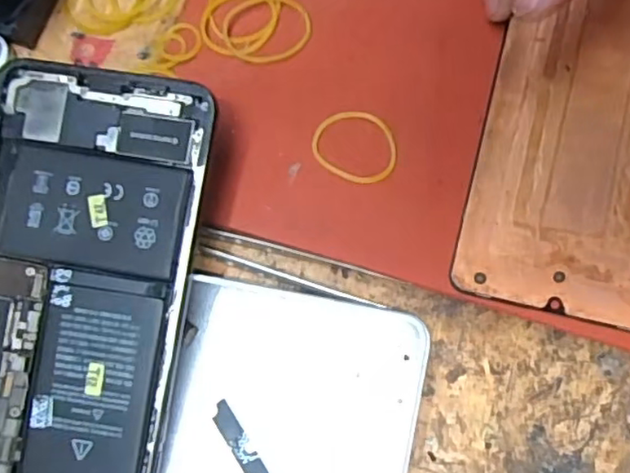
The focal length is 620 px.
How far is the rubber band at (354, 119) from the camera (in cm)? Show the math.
Edge pixels: (311, 148), (397, 148)
True size ~ 3.0 cm
Size in pixels = 397 - 311 = 86 px
Distance from the camera = focal length * true size / size in pixels = 620 * 3.0 / 86 = 21.6 cm
